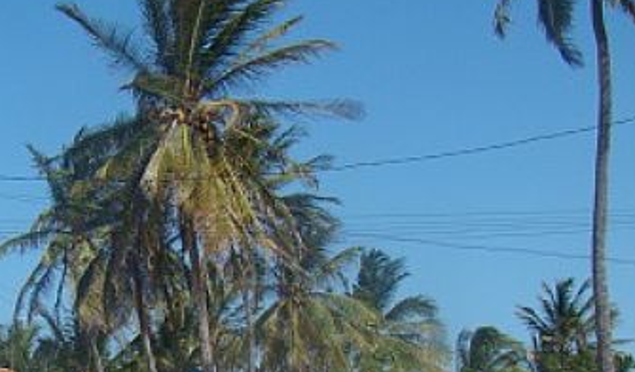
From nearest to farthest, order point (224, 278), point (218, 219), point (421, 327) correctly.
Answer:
point (218, 219) < point (224, 278) < point (421, 327)

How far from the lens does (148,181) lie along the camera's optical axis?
29.7 m

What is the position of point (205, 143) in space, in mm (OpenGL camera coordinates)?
(-2625, 1005, -31588)

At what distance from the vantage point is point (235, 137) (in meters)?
32.4

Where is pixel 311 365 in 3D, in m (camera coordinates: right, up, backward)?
(-0.18, -5.50, -41.38)

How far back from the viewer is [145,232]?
3237 centimetres

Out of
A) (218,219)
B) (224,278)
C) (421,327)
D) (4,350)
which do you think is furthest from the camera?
(4,350)

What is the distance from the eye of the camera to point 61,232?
3848cm

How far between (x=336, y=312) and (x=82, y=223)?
28.8 ft

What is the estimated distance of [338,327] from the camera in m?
41.0

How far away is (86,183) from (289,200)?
8.50m

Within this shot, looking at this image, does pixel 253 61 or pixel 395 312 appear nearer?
pixel 253 61

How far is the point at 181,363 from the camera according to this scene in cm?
4385

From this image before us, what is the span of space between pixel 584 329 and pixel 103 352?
20101 mm

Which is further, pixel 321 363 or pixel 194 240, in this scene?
pixel 321 363

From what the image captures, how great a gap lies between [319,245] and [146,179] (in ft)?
34.9

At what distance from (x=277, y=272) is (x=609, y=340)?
1282 centimetres

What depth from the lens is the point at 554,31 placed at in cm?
2647

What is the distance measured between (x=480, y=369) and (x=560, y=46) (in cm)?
3600

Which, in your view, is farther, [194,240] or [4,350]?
[4,350]

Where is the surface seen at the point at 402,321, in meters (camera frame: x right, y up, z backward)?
(3.17, -5.09, -51.06)

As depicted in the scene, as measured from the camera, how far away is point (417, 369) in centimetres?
4695

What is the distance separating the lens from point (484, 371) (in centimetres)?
5981
